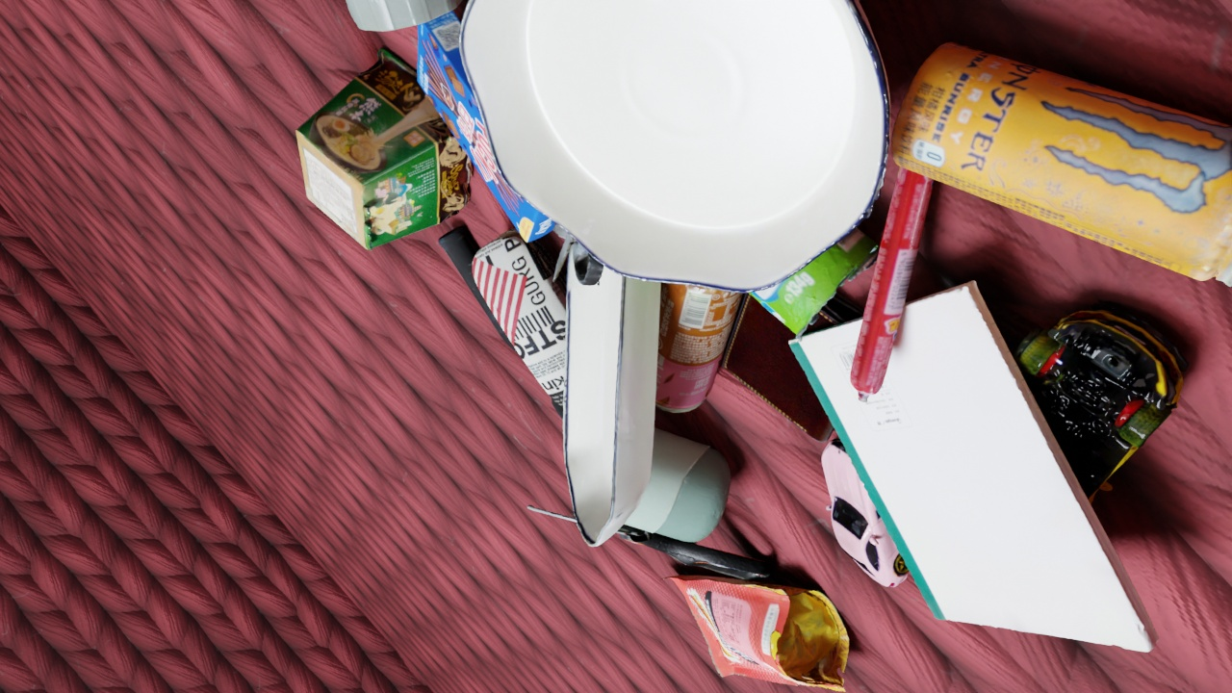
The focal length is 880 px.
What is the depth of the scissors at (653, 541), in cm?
78.1
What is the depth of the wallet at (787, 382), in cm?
59.1
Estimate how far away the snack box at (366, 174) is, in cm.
72.7
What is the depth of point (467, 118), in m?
0.621
